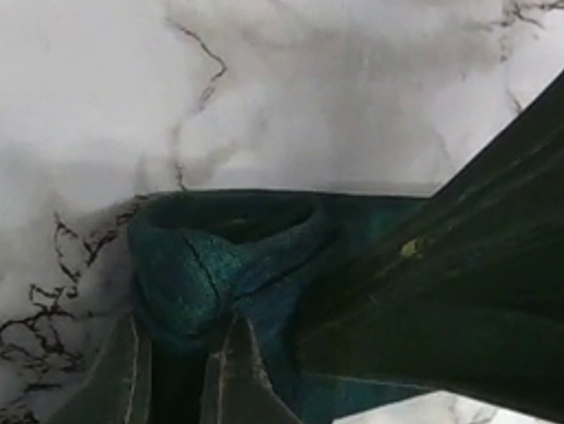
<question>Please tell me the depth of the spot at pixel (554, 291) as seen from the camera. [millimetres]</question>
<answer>145 millimeters</answer>
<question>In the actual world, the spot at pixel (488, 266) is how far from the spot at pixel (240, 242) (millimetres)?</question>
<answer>44 millimeters</answer>
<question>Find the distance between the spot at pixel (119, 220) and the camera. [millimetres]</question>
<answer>160 millimeters</answer>
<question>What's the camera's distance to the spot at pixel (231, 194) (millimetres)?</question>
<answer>173 millimeters</answer>
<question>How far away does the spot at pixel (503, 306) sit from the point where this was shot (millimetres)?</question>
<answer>149 millimeters</answer>
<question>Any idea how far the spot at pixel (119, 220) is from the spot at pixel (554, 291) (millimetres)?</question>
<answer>78 millimeters</answer>
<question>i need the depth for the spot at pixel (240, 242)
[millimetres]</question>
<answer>158 millimeters</answer>
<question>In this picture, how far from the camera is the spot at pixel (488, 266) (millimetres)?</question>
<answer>143 millimeters</answer>
